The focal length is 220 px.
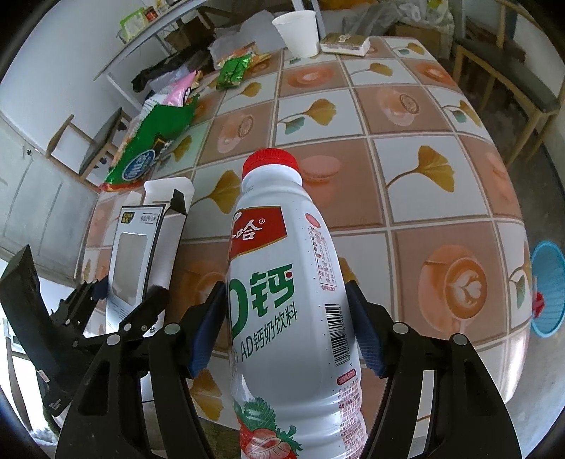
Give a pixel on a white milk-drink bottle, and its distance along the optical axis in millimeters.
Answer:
(283, 282), 85 millimeters

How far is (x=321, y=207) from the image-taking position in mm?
172

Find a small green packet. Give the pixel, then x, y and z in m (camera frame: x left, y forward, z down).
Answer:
(235, 71), at (0.092, 0.286, -0.276)

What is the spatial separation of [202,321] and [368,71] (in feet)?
1.109

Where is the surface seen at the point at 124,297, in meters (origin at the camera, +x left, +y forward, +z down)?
(0.150, 0.150, 0.059)

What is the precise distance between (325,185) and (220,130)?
174mm

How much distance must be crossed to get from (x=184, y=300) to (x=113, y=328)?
86mm

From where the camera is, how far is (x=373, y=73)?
22.5cm

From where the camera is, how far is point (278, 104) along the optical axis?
0.794ft

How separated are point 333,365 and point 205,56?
1.472 m

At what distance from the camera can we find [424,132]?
0.554ft

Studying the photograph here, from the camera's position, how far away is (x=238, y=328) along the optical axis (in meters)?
0.082

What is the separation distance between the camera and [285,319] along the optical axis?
78 mm

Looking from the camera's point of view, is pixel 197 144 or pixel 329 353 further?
pixel 197 144

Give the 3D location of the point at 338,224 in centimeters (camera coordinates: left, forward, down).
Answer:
(-3.7, 16.2, -0.7)

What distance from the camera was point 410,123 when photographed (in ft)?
0.584

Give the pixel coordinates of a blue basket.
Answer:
[547, 286]

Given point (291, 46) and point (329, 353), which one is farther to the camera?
point (291, 46)

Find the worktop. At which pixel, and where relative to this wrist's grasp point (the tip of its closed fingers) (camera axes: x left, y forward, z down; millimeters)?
(424,198), offset (-107, 19, -65)

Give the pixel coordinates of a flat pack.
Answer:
(344, 44)

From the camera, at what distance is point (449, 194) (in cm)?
14.2

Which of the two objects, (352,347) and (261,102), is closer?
(352,347)
